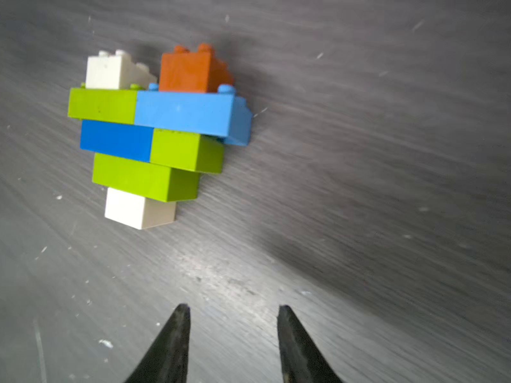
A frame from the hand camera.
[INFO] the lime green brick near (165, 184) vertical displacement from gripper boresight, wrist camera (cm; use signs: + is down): -3.7
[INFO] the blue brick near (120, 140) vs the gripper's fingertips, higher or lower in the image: higher
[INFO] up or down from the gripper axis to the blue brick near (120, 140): up
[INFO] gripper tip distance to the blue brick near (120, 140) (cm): 12.0
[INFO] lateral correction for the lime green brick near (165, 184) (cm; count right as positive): -5.0
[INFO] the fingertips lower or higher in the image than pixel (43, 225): lower
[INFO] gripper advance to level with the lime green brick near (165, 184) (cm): 5.0
